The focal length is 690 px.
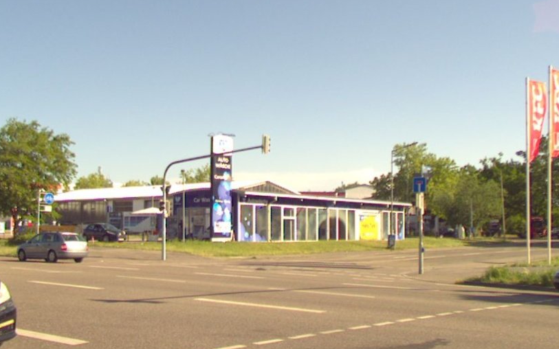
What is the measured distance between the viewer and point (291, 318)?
11.1m

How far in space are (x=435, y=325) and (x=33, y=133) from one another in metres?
41.8

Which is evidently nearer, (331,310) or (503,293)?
(331,310)

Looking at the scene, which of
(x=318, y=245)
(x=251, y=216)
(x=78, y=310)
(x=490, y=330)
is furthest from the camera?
(x=251, y=216)

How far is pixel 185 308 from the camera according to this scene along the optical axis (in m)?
12.4

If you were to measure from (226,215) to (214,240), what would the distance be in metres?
2.17

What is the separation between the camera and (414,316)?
1185 centimetres

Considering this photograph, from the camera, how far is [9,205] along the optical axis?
4524 centimetres

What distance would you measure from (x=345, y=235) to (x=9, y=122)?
32898mm

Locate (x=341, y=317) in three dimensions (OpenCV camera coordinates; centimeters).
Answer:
(101, 233, 1153)

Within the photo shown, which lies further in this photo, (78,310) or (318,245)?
(318,245)

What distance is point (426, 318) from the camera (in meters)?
11.5

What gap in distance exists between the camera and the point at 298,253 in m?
49.9

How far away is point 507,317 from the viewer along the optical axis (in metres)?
12.3

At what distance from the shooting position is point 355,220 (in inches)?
2605

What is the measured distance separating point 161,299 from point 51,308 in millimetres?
2682

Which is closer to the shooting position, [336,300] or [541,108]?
[336,300]

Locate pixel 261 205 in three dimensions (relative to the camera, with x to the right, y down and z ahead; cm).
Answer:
(-153, 239, 5456)

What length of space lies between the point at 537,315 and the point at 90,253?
68.1 ft

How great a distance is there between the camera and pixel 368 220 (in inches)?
2681

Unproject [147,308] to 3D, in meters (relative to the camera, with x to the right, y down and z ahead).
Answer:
(-2.36, 2.34, 11.97)

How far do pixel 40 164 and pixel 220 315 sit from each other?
36974 millimetres

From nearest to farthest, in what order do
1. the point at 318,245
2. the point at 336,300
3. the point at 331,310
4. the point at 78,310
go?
the point at 78,310 < the point at 331,310 < the point at 336,300 < the point at 318,245
